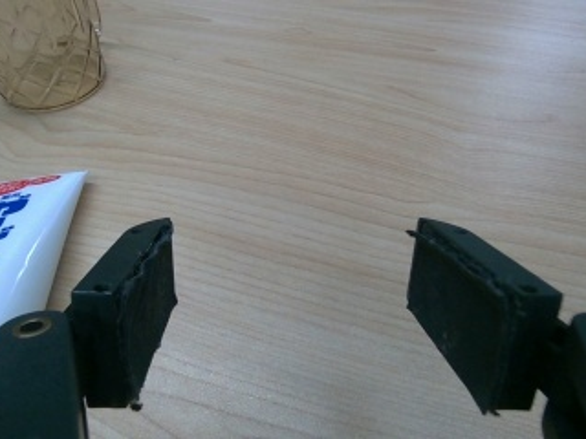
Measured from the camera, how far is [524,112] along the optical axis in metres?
0.255

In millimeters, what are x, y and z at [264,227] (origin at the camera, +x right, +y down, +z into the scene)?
(-14, 4, 190)

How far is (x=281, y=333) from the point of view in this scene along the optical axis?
0.158m

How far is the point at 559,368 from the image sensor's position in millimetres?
69

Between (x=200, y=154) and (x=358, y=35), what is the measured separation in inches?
6.72

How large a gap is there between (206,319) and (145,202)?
0.241 ft

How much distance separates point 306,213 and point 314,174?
0.088ft

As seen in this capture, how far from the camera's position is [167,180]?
0.207 metres

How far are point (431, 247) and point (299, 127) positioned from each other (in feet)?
0.523

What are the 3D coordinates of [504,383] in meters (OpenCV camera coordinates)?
(0.037, 0.029, 0.074)

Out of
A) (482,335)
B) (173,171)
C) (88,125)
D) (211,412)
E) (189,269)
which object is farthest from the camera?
(88,125)

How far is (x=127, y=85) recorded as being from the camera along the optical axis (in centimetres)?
26.0

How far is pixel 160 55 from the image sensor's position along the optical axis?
28.4 centimetres

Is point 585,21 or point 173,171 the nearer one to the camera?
point 173,171

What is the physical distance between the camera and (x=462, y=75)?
0.913ft

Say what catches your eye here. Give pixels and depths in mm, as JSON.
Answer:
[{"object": "cup", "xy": [37, 44], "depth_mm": 215}]

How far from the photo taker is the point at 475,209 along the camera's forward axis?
0.204 meters

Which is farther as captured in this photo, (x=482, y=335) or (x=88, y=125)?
(x=88, y=125)
